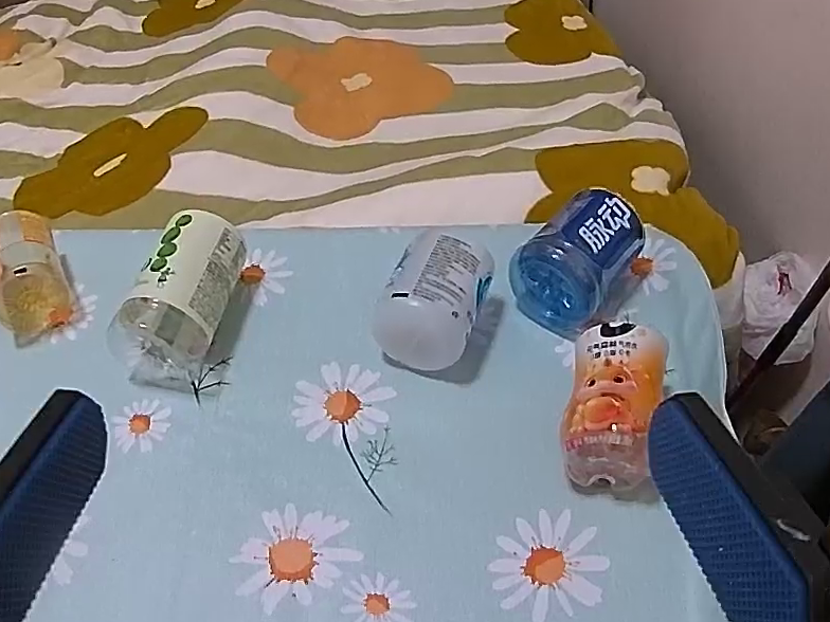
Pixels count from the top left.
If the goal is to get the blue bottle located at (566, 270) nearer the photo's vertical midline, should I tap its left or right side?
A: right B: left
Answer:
A: right
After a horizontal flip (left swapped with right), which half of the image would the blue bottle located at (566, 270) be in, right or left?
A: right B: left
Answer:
B: left
